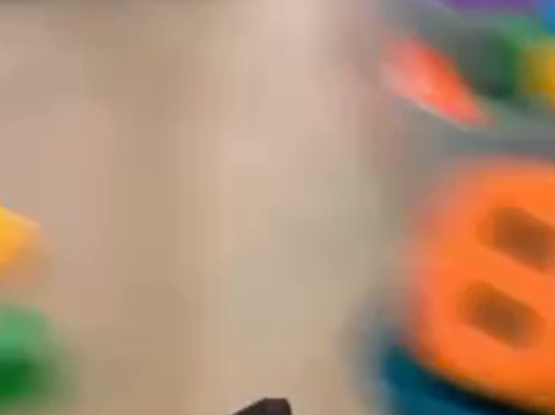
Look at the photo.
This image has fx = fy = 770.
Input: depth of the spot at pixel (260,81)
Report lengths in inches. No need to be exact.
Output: 20
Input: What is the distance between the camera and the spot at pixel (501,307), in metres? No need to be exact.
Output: 0.25
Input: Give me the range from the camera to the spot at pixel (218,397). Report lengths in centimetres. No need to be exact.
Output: 34
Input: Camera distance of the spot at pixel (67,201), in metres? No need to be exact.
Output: 0.45
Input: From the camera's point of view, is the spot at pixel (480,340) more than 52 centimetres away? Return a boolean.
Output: False
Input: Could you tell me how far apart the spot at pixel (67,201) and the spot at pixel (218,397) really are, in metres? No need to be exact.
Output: 0.16
